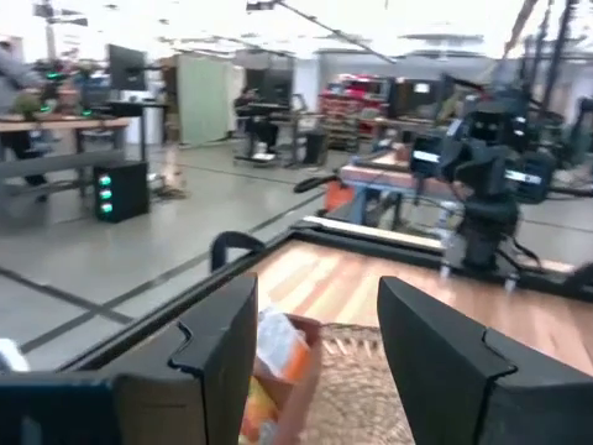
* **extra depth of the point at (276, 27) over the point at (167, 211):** 1.2 m
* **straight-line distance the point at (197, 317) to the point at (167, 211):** 4.2 m
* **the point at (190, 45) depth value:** 5.3 m
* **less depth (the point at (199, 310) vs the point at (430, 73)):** The point at (199, 310)
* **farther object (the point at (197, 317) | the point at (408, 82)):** The point at (408, 82)
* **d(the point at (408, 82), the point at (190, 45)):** 2.9 m
